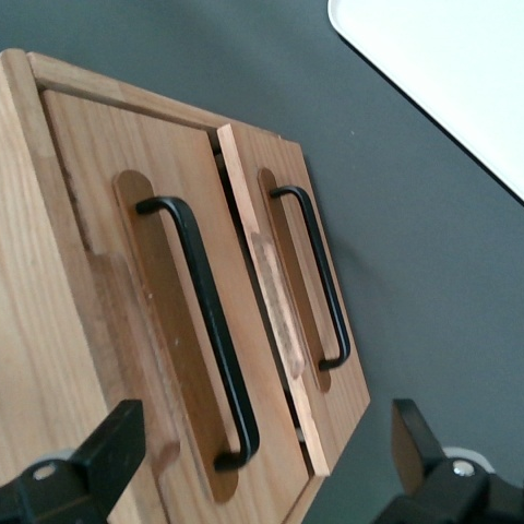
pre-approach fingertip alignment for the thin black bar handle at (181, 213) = Left: 5 cm, up: 7 cm
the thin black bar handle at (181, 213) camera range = 24 cm
